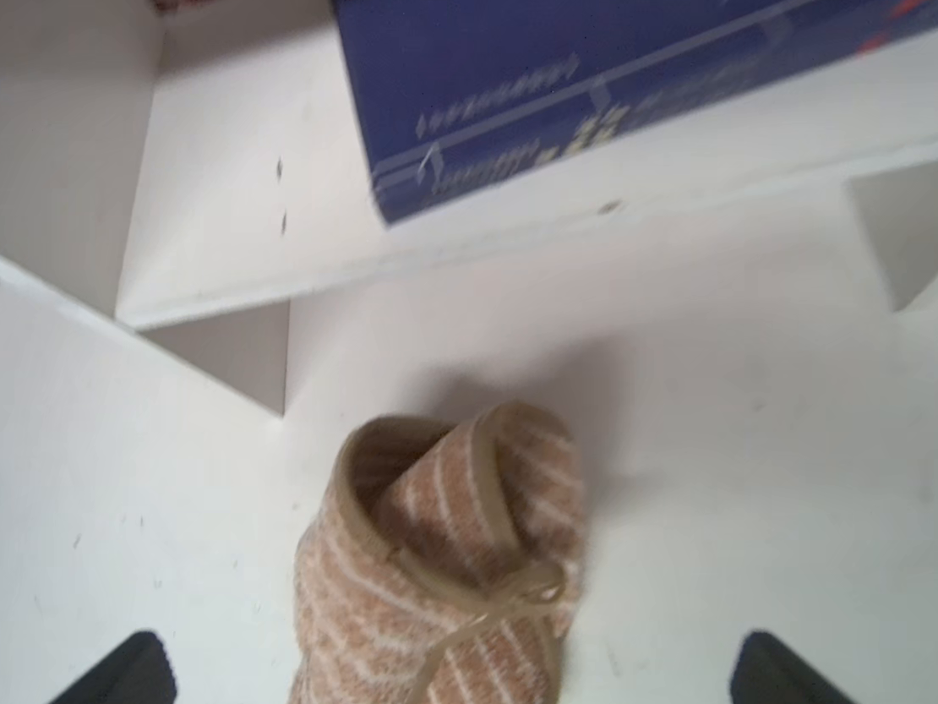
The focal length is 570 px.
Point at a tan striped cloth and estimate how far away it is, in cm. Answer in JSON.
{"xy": [439, 560], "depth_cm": 20.9}
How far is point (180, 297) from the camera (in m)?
0.211
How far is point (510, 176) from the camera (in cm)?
18.3
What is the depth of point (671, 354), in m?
0.283
